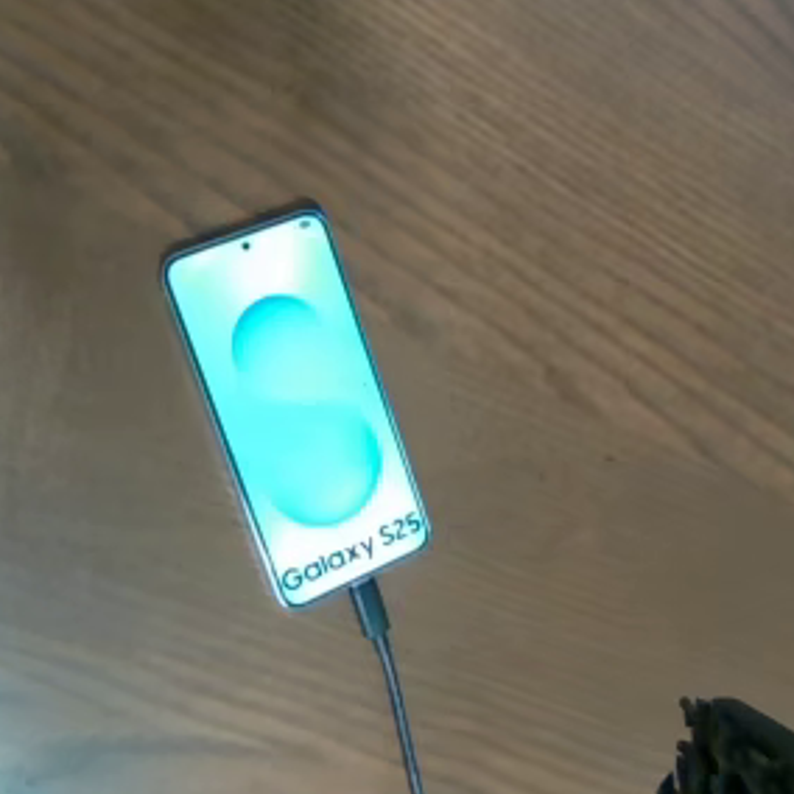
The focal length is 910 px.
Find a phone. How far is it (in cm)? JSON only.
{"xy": [255, 278], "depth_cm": 34.8}
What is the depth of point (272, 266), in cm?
35.0
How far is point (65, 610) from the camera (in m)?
0.34
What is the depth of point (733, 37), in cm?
43.7
